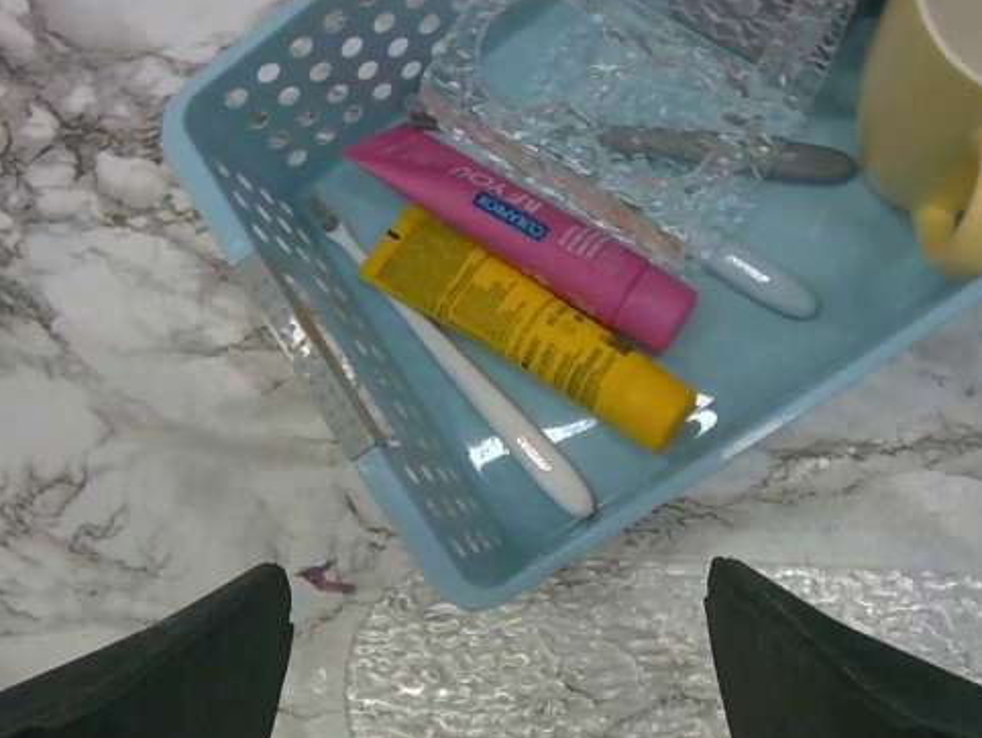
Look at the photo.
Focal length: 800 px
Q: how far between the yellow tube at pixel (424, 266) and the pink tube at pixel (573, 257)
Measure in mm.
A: roughly 66 mm
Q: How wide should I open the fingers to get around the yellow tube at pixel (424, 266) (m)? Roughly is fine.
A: roughly 0.03 m
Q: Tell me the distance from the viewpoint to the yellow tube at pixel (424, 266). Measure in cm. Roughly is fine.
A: roughly 33 cm
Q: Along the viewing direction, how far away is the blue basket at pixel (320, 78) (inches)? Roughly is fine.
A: roughly 12 in
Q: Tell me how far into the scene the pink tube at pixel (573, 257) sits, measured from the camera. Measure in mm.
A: roughly 302 mm
